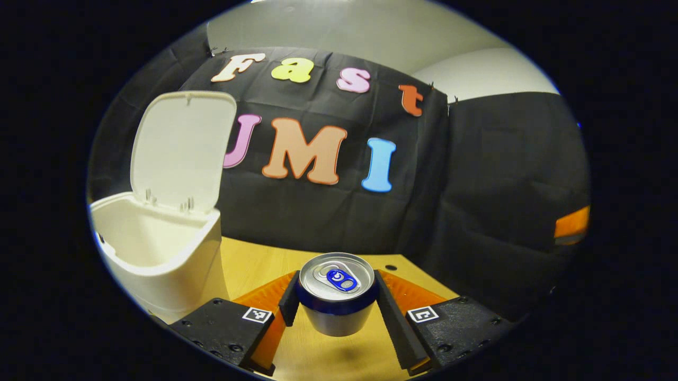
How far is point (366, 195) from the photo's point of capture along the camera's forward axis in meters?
0.772

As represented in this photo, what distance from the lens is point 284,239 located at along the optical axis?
72.2 centimetres

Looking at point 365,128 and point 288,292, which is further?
point 365,128

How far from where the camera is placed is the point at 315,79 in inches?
27.16

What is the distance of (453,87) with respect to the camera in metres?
0.982

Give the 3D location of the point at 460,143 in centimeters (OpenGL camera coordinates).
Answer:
(73.2, 33.3, -77.1)

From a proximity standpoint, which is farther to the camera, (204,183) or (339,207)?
(339,207)

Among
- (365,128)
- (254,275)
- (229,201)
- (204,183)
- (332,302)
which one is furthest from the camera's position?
(365,128)

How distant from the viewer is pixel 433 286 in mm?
488

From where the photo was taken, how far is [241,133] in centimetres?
64.1

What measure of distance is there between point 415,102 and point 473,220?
0.844 m

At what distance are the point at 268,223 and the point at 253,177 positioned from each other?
249 mm

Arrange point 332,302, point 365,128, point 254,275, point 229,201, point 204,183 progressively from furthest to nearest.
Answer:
point 365,128 → point 229,201 → point 254,275 → point 204,183 → point 332,302

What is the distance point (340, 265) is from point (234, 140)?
0.785 metres

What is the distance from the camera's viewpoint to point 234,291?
30.0 centimetres

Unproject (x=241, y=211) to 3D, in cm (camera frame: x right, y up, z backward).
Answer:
(-44.8, -10.2, -67.7)

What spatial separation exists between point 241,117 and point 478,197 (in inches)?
49.77

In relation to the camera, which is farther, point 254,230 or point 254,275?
point 254,230

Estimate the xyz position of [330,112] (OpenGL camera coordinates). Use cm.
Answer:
(-4.0, 42.9, -71.9)

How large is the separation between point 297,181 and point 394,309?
69.3 cm

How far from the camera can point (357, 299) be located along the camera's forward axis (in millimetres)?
96

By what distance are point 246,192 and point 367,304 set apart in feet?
2.403

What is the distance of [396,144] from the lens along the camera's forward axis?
2.574ft
